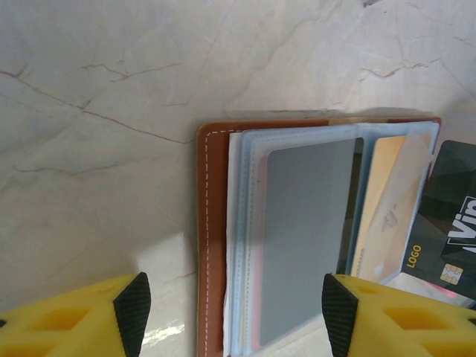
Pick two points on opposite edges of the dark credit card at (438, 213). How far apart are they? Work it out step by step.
Real span ~ 8.0 cm
Opposite edges: (438, 152), (438, 285)
Span in pixels = 285 - 152 = 133 px
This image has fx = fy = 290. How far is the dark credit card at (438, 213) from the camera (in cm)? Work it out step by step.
Distance from the camera = focal length * real span / span in pixels = 290 * 8.0 / 133 = 17.4 cm
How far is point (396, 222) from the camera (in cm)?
16.0
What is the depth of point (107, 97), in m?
0.078
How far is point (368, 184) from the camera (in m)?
0.133
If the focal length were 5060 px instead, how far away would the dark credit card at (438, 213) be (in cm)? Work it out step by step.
Distance from the camera = focal length * real span / span in pixels = 5060 * 8.0 / 133 = 304.4 cm
